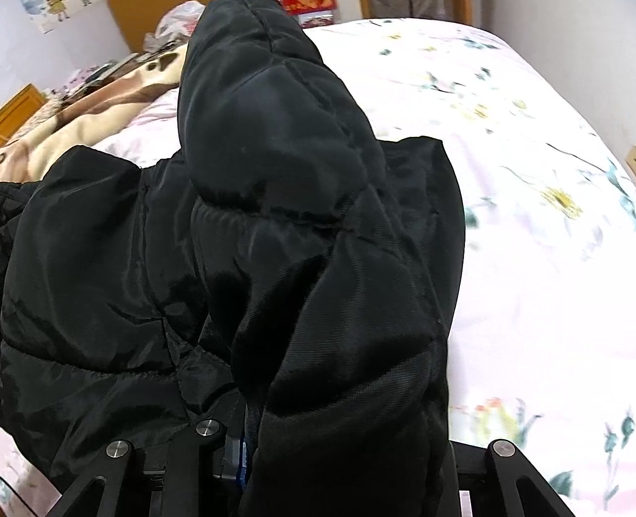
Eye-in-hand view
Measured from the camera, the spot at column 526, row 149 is 29.0 cm away.
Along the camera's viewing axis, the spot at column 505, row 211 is 26.6 cm out.
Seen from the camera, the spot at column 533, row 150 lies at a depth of 28.7 cm.
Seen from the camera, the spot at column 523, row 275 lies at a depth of 22.8 cm.
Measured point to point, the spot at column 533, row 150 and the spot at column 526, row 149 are 0.9 cm apart.
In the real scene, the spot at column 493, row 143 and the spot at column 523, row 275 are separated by 18.3 cm, point to point.
